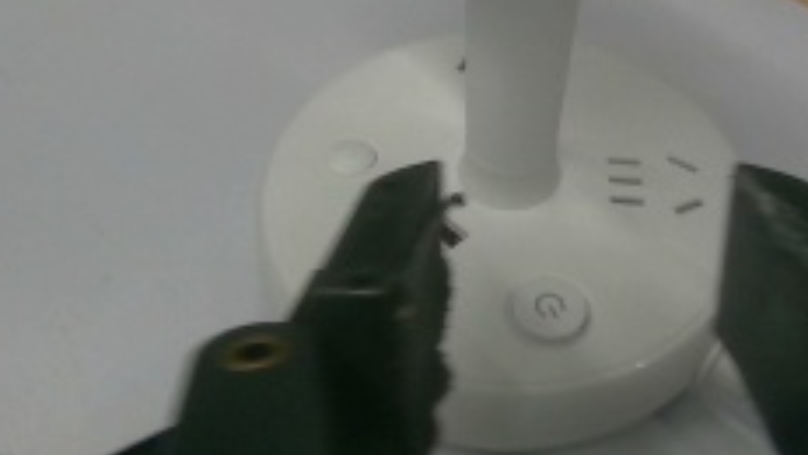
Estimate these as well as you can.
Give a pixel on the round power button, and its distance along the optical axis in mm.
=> (550, 306), 155 mm
